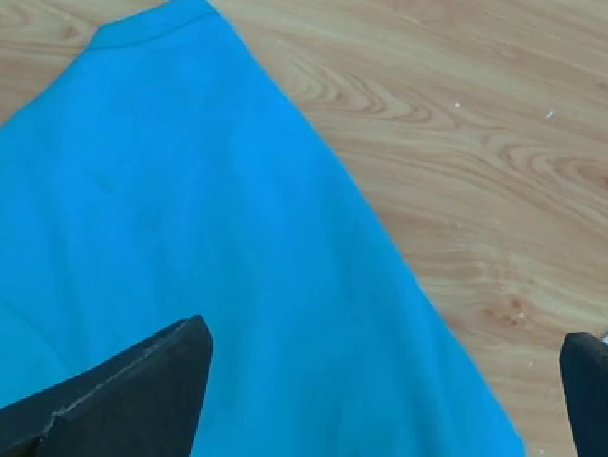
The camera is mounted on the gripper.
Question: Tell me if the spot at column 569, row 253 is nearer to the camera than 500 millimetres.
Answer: Yes.

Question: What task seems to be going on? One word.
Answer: Folding

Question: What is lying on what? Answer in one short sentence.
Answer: The blue fabric is lying on the wood-grain surface.

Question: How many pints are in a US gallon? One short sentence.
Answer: There are 8 pints in a US gallon.

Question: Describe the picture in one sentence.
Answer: A bright blue piece of fabric lies on a light wood-grain surface, with dark gripper fingers at the bottom edges of the view.

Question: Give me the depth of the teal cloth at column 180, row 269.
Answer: 309 millimetres.

